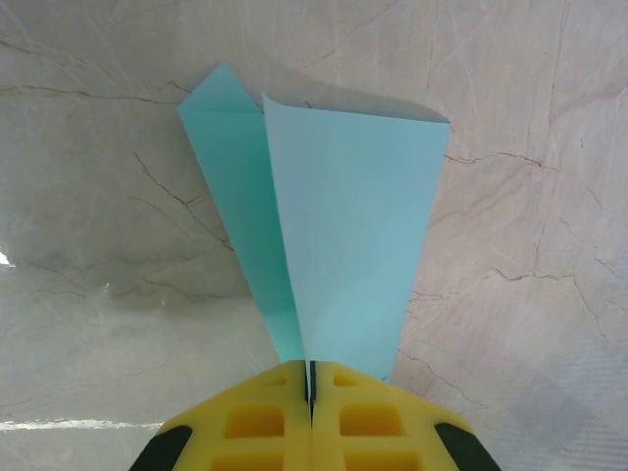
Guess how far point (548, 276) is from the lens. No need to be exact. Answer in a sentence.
Measured from the camera, point (548, 276) is 18 centimetres away.
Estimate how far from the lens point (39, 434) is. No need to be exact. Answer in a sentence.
The camera is separated from point (39, 434) by 10 centimetres.
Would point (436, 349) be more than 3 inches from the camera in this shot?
Yes.
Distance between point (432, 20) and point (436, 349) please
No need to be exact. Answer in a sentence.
The estimated distance from point (436, 349) to point (432, 20) is 13 centimetres.
